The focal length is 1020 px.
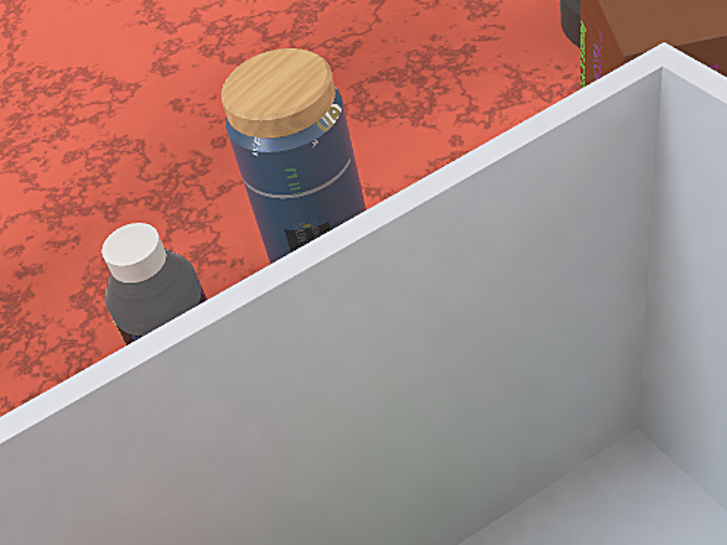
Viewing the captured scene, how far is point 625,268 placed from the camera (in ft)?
1.371

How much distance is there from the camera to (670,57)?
35.7 centimetres

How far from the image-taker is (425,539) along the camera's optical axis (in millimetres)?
463

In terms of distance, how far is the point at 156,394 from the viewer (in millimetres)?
313

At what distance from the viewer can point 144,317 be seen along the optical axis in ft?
1.686

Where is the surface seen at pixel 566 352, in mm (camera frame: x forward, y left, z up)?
(432, -84, -33)

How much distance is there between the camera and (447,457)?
0.431 m

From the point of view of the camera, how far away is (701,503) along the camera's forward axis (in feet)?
1.575

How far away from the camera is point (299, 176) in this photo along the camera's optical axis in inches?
20.32

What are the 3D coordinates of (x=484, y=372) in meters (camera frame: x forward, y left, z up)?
(0.407, -0.047, -0.040)

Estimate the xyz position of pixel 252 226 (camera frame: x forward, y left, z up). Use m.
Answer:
(0.659, 0.072, 0.030)

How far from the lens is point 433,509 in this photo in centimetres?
45.0

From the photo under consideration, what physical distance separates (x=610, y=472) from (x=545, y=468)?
0.035 metres

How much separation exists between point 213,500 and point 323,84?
0.226m
